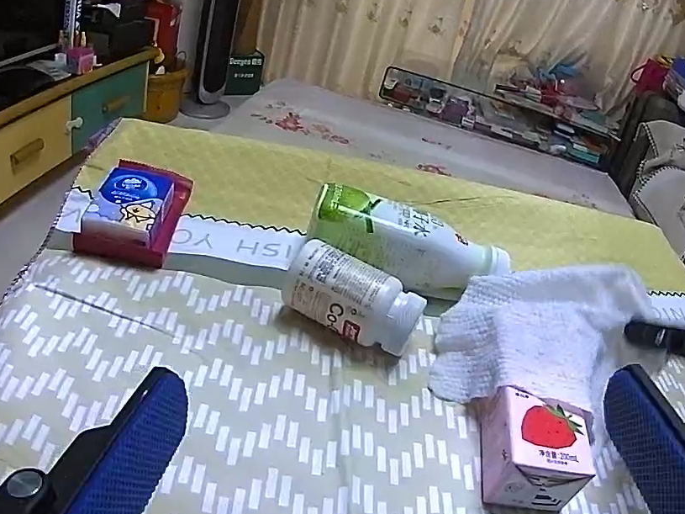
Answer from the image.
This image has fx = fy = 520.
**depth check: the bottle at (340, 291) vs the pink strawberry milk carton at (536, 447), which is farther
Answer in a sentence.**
Measured from the camera, the farther of the bottle at (340, 291) and the pink strawberry milk carton at (536, 447) is the bottle.

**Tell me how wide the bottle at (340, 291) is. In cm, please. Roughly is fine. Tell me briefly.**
Edge to edge, the bottle at (340, 291) spans 4 cm.

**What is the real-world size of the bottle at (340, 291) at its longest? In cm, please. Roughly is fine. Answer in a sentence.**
The real-world length of the bottle at (340, 291) comes to approximately 8 cm.

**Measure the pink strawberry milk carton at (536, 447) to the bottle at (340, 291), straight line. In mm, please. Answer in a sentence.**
The Euclidean distance from the pink strawberry milk carton at (536, 447) to the bottle at (340, 291) measures 143 mm.

